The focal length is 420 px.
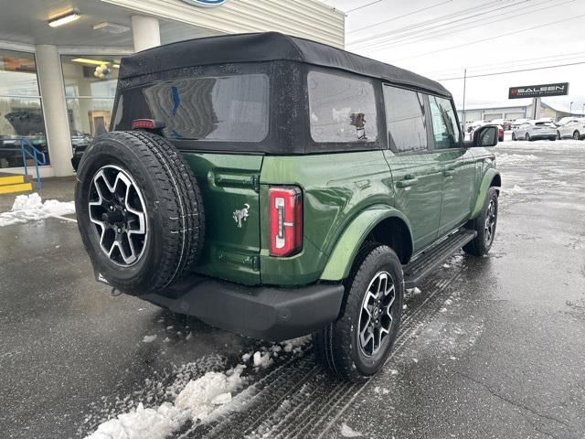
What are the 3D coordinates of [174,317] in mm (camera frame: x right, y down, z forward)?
(-1017, 844, 3578)

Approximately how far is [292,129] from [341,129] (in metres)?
0.47

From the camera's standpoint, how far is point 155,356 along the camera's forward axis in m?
2.98

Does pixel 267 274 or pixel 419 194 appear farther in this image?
pixel 419 194

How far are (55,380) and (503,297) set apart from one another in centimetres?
383

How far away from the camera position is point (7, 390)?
8.61ft

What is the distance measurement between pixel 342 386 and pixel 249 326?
33.3 inches

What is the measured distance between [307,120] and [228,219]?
2.29 feet

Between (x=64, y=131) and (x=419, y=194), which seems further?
(x=64, y=131)

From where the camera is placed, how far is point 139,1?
8.68m

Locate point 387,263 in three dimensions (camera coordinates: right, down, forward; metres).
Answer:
(0.61, 0.29, 2.70)

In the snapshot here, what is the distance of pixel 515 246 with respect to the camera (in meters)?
5.73

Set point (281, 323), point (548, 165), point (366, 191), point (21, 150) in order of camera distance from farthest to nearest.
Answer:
1. point (548, 165)
2. point (21, 150)
3. point (366, 191)
4. point (281, 323)

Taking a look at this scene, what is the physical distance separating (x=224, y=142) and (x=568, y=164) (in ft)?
57.8

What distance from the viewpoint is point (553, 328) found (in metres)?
3.39

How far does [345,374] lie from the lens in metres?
2.54

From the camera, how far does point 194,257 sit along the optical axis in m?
2.28

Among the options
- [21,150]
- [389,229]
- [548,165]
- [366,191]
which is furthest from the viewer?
[548,165]

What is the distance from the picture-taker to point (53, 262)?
5.13 metres

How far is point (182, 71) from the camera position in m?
2.63

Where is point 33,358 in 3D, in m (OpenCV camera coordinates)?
(-1.85, 1.00, 2.98)

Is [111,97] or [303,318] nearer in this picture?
[303,318]

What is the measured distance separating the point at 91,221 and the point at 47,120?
12133mm
